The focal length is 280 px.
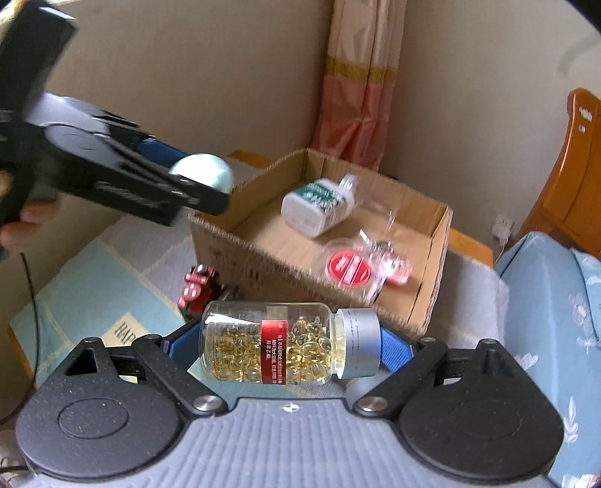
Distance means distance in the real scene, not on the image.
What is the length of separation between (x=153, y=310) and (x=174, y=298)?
2.8 centimetres

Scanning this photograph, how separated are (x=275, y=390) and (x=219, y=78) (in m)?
0.566

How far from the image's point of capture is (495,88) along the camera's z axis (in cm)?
68.7

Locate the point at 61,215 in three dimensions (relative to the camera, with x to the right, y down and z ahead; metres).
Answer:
(-0.356, -0.066, 0.324)

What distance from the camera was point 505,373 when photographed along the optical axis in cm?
6.4

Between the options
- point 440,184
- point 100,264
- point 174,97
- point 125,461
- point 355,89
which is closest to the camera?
point 125,461

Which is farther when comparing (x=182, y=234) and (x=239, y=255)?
(x=182, y=234)

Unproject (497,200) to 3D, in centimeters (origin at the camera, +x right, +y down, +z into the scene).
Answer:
(87.5, -24.1, 93.3)

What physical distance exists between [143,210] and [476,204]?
125.8cm

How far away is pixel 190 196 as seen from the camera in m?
0.139

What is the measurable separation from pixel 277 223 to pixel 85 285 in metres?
0.270

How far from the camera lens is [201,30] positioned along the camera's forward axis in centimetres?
36.8

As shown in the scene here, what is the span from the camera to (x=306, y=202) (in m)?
0.334

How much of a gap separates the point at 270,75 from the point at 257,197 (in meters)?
0.454

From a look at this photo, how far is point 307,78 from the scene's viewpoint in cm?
75.0

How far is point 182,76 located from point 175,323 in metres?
0.427

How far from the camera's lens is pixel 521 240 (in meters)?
0.776

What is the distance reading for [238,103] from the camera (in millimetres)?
571

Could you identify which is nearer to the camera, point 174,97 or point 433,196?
point 174,97

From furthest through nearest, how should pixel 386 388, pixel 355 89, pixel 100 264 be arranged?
pixel 355 89 → pixel 100 264 → pixel 386 388

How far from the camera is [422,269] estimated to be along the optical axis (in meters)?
0.343

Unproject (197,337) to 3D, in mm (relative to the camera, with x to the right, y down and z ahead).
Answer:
(-42, 36, 117)

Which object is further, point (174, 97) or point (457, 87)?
point (457, 87)
